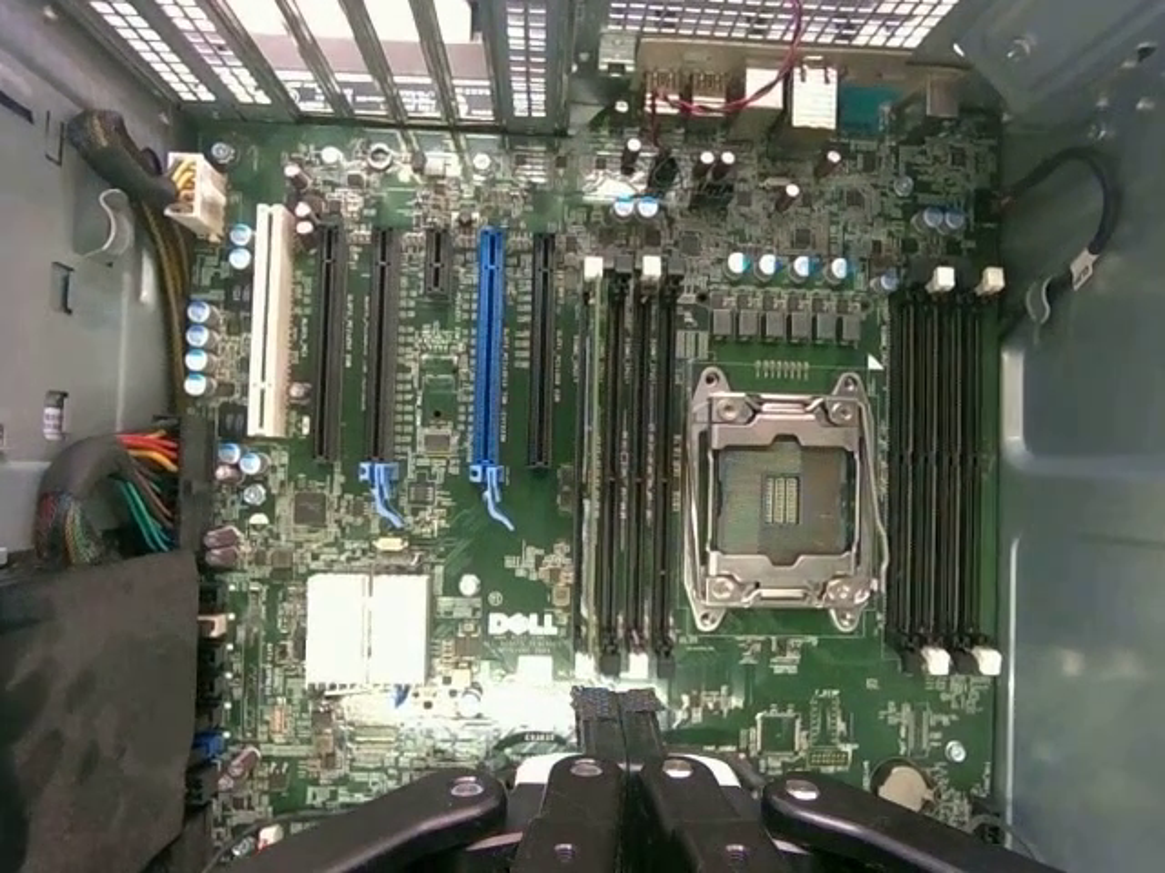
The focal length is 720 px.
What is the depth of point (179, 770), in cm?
23.9
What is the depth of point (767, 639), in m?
0.283
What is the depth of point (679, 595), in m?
0.281
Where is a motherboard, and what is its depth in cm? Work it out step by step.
Location: (616, 404)
Edge pixels: (219, 461), (995, 457)
Size in pixels = sqrt((995 - 219)**2 + (461 - 457)**2) = 776 px
Real size ~ 30.4 cm
Depth = focal length * real size / size in pixels = 720 * 30.4 / 776 = 28.2 cm
